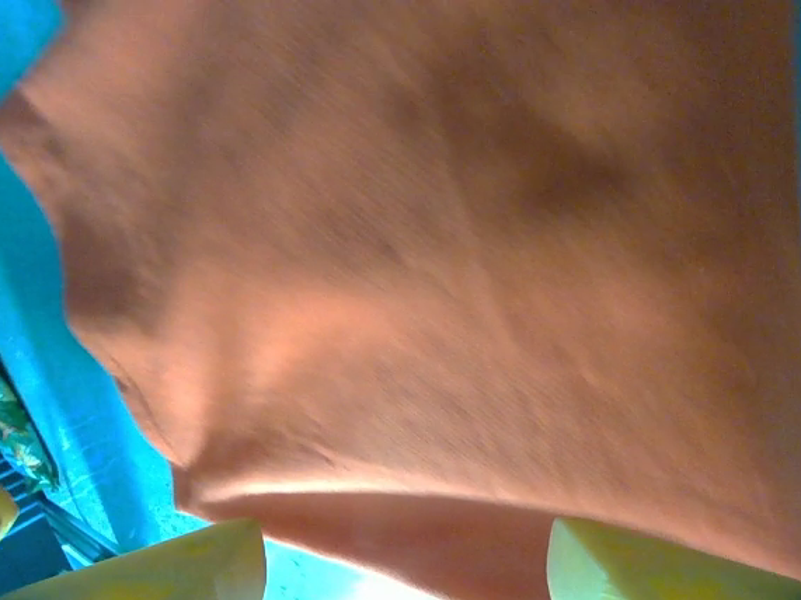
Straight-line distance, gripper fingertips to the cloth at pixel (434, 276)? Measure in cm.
The distance separating the cloth at pixel (434, 276) from the fingertips is 6.2 cm.
